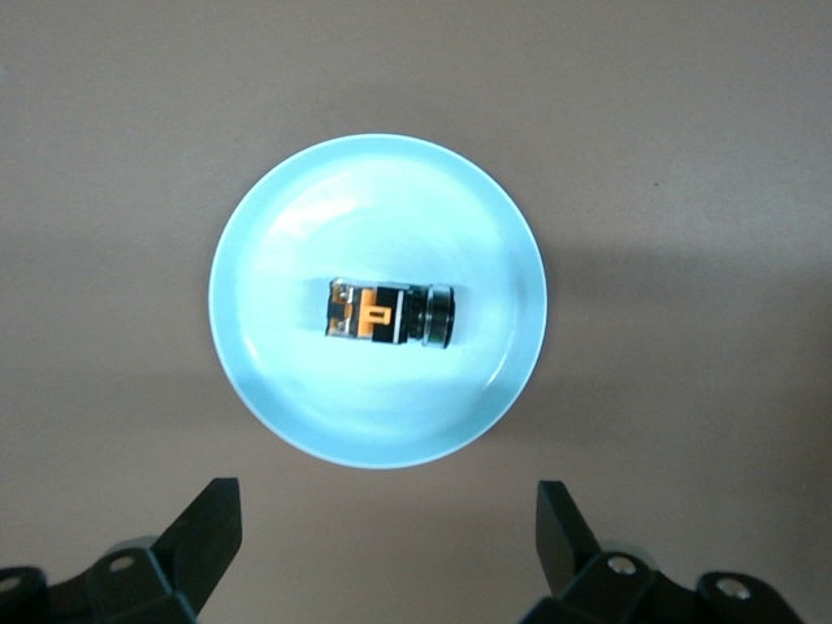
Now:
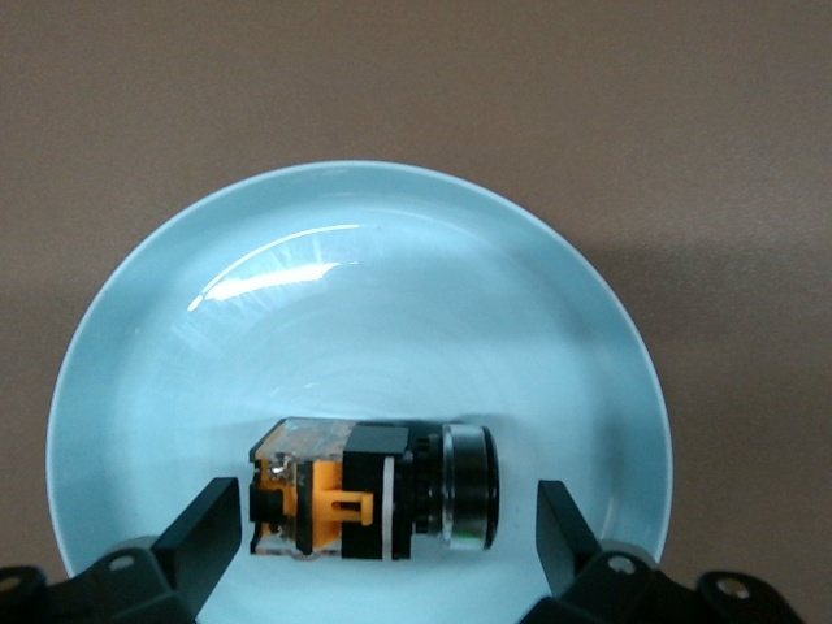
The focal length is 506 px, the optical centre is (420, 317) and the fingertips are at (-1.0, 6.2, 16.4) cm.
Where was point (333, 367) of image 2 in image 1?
[368, 249]
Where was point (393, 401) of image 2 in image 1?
[401, 271]
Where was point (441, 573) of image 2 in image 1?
[421, 355]
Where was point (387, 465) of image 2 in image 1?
[399, 295]
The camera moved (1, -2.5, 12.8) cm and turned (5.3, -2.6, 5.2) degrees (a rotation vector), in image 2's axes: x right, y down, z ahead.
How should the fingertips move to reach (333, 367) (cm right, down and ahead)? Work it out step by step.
Match in image 1: (368, 249)
Lens distortion: small
Without the rotation = (368, 249) rotated by (-5.3, 2.6, -5.2) degrees = (388, 300)
Parallax in y = 300 − 367 = -67 px
Pixels from centre = 300 − 317 = -17 px
Depth = (focal length × move down − pixels from centre × move ahead) ÷ parallax = (506 × (-2.5) − (-17) × 12.8) ÷ (-67) = (-1265 − (-217.6)) ÷ (-67) = -1047.4 ÷ (-67) = 15.6 cm
Right of the camera = (x − centre x) × depth ÷ focal length = (333 − 420) × 15.6 ÷ 506 = -2.7 cm
Down from the camera = (y − centre y) × depth ÷ focal length = (367 − 317) × 15.6 ÷ 506 = 1.5 cm
Offset = (right, down, depth) − fingertips = (-2.7, 1.5, 15.6) − (-1.0, 6.2, 16.4) = (-1.7, -4.7, -0.8) cm
Is that point where the fingertips would close? no
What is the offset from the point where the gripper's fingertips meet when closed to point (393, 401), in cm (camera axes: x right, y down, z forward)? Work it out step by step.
Match in image 1: (401, 271)
Lens distortion: small
Without the rotation = (401, 271) rotated by (-5.3, 2.6, -5.2) degrees = (422, 319)
Parallax in y = 319 − 401 = -82 px
Pixels from centre = 319 − 317 = 2 px
Depth = (focal length × move down − pixels from centre × move ahead) ÷ parallax = (506 × (-2.5) − 2 × 12.8) ÷ (-82) = (-1265 − 25.6) ÷ (-82) = -1290.6 ÷ (-82) = 15.7 cm
Right of the camera = (x − centre x) × depth ÷ focal length = (393 − 420) × 15.7 ÷ 506 = -0.8 cm
Down from the camera = (y − centre y) × depth ÷ focal length = (401 − 317) × 15.7 ÷ 506 = 2.6 cm
Offset = (right, down, depth) − fingertips = (-0.8, 2.6, 15.7) − (-1.0, 6.2, 16.4) = (0.2, -3.6, -0.7) cm
Is that point where the fingertips would close? no
